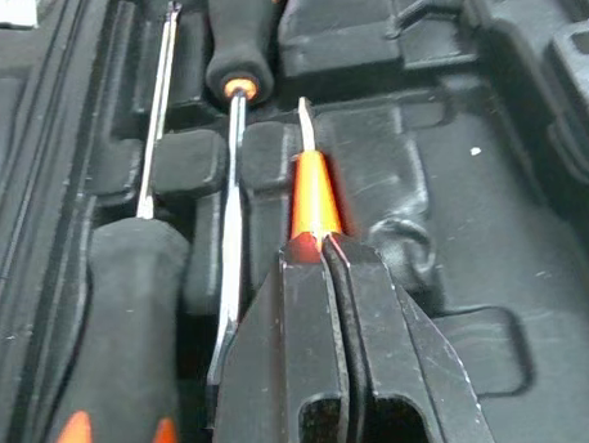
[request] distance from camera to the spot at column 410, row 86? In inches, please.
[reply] about 5.8in
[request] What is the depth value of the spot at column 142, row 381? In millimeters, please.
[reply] about 93mm
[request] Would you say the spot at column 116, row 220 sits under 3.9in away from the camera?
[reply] no
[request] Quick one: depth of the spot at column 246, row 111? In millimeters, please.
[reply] about 141mm
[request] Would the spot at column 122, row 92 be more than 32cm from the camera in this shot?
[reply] no
